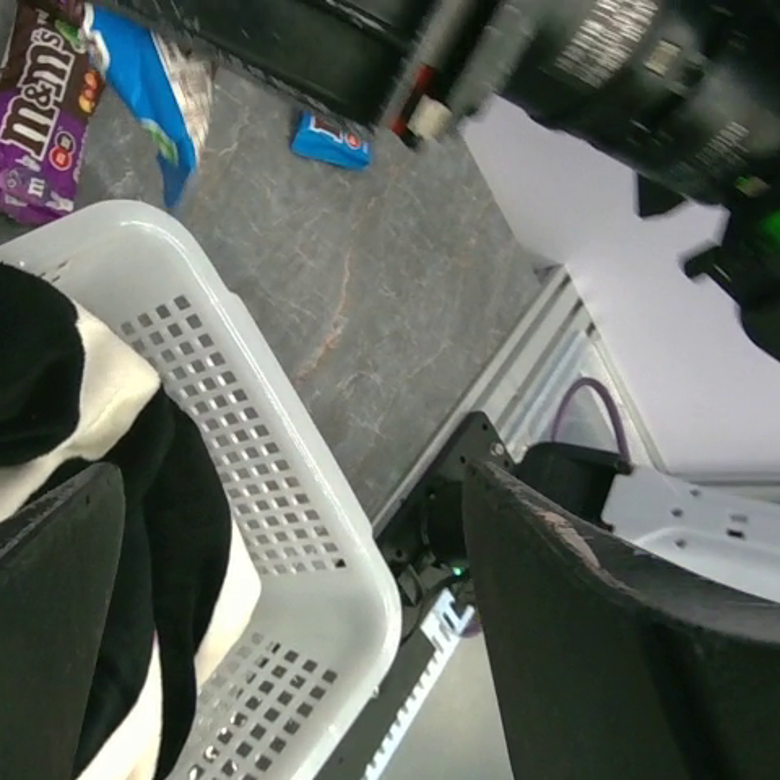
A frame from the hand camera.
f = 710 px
**Question:** would the gripper's fingertips end up short of the blue packet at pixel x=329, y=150 after going 200 mm forward? Yes or no?
**Answer:** yes

**Question:** Vertically in the image, from the basket at pixel x=290, y=689 to the blue packet: up or down?
**Answer:** up

**Question:** The blue packet must be brought in line with the gripper. Does it move left or right in the image?
**Answer:** left

